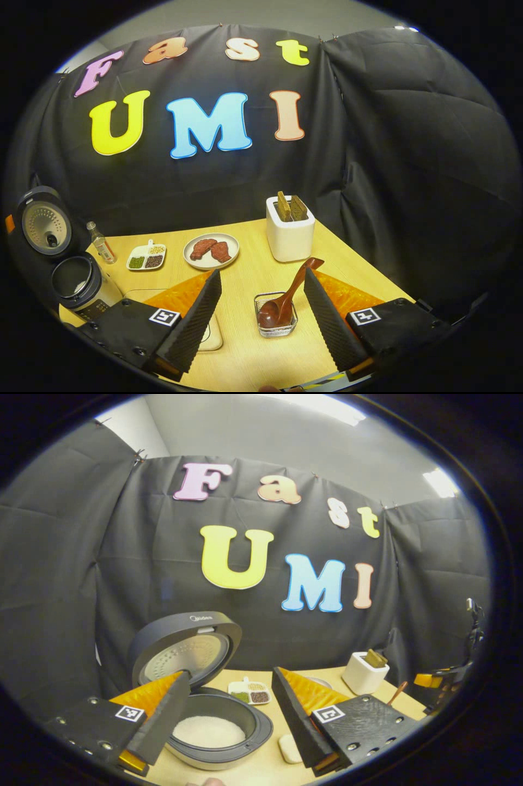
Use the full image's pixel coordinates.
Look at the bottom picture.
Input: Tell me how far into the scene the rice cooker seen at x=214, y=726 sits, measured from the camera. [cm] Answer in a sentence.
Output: The depth of the rice cooker seen at x=214, y=726 is 33.7 cm.
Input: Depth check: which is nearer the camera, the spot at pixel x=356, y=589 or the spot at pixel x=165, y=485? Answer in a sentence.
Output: Weighing the spot at pixel x=356, y=589 against the spot at pixel x=165, y=485 for camera distance, the nearer is the spot at pixel x=165, y=485.
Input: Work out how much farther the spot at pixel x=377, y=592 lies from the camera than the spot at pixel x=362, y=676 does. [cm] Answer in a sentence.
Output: Depth-wise, the spot at pixel x=377, y=592 exceeds the spot at pixel x=362, y=676 by 45.0 cm.
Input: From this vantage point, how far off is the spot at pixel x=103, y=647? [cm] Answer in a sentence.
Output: The spot at pixel x=103, y=647 has a depth from the camera of 64.1 cm.
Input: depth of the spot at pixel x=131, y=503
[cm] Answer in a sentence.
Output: The distance between the lens and the spot at pixel x=131, y=503 is 65.1 cm.
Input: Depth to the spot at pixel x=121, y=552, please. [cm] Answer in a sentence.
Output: The spot at pixel x=121, y=552 lies at roughly 66.0 cm from the camera.
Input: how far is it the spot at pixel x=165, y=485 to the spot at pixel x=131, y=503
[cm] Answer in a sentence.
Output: Measured point to point, the spot at pixel x=165, y=485 and the spot at pixel x=131, y=503 are 23.3 cm apart.
